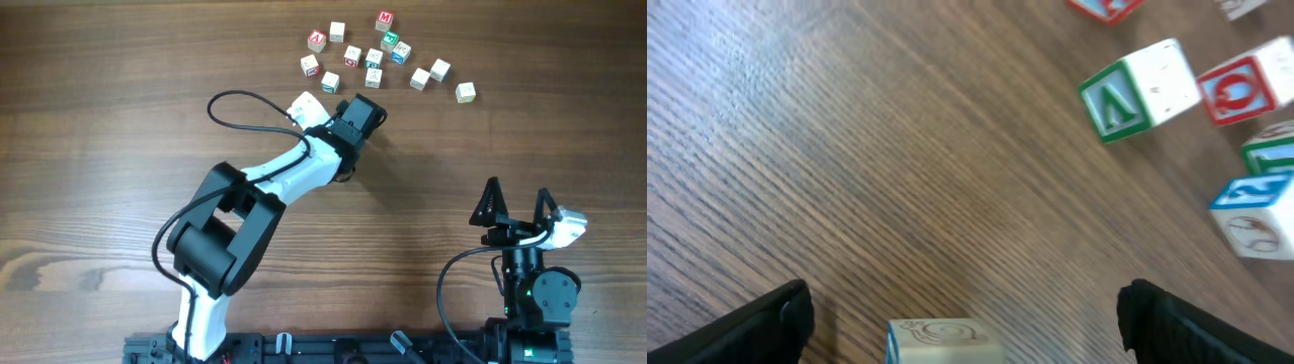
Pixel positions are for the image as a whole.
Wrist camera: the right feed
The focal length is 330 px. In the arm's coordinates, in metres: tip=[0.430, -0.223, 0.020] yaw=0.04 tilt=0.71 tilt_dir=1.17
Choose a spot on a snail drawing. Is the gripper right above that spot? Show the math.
Snail drawing: at (945, 342)
Where the gripper would land: (944, 286)
Error right in the picture ≈ -0.006 m
Error up in the picture ≈ -0.012 m
Picture right, in the arm's axes = (cos(yaw), sin(yaw)) = (cos(0.04), sin(0.04)) = (0.999, 0.040)
Picture up, in the arm's axes = (-sin(yaw), cos(yaw)) = (-0.040, 0.999)
Move = error right × picture right + error up × picture up = -0.006 × (0.999, 0.040) + (-0.012) × (-0.040, 0.999) = (-0.006, -0.012) m
New position = tip + move = (0.430, -0.223) + (-0.006, -0.012) = (0.424, -0.235) m
Length of the move = √((-0.006)² + (-0.012)²) = 0.013 m
Lined up (within 0.02 m)? 0.013 < 0.02, so yes
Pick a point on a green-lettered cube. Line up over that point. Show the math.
Green-lettered cube: at (1140, 90)
Where the gripper would land: (944, 286)
Error right in the picture ≈ 0.067 m
Error up in the picture ≈ 0.073 m
Picture right, in the arm's axes = (cos(yaw), sin(yaw)) = (cos(0.04), sin(0.04)) = (0.999, 0.040)
Picture up, in the arm's axes = (-sin(yaw), cos(yaw)) = (-0.040, 0.999)
Move = error right × picture right + error up × picture up = 0.067 × (0.999, 0.040) + 0.073 × (-0.040, 0.999) = (0.064, 0.076) m
New position = tip + move = (0.430, -0.223) + (0.064, 0.076) = (0.494, -0.147) m
Length of the move = √(0.064² + 0.076²) = 0.099 m
Lined up before the move (within 0.02 m)? 0.099 ≥ 0.02, so no
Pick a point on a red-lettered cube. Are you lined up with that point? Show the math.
Red-lettered cube: at (1244, 86)
Where the gripper would land: (944, 286)
Error right in the picture ≈ 0.145 m
Error up in the picture ≈ 0.092 m
Picture right, in the arm's axes = (cos(yaw), sin(yaw)) = (cos(0.04), sin(0.04)) = (0.999, 0.040)
Picture up, in the arm's axes = (-sin(yaw), cos(yaw)) = (-0.040, 0.999)
Move = error right × picture right + error up × picture up = 0.145 × (0.999, 0.040) + 0.092 × (-0.040, 0.999) = (0.141, 0.098) m
New position = tip + move = (0.430, -0.223) + (0.141, 0.098) = (0.571, -0.125) m
Length of the move = √(0.141² + 0.098²) = 0.172 m
Lined up (within 0.02 m)? 0.172 ≥ 0.02, so no
